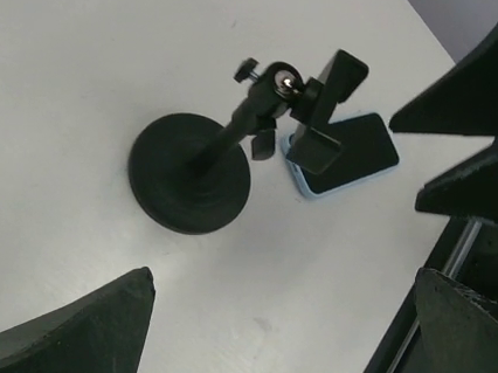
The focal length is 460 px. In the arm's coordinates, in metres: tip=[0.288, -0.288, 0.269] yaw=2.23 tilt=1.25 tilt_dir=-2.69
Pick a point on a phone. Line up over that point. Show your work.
Phone: at (369, 154)
Where the gripper would land: (118, 332)
Gap right in the image: about 0.252 m
Gap up in the image: about 0.207 m
Image right, in the arm's axes = (cos(yaw), sin(yaw)) = (cos(2.23), sin(2.23)) = (-0.612, 0.790)
Image up, in the arm's axes = (-sin(yaw), cos(yaw)) = (-0.790, -0.612)
Move = gap right * image right + gap up * image up = 0.252 * (-0.612, 0.790) + 0.207 * (-0.790, -0.612) = (-0.318, 0.072) m
Target = tip + move = (0.288, -0.288) + (-0.318, 0.072) = (-0.030, -0.216) m
Distance to move = sqrt((-0.318)^2 + 0.072^2) = 0.326 m
Lined up before the move (within 0.02 m)? 0.326 >= 0.02, so no
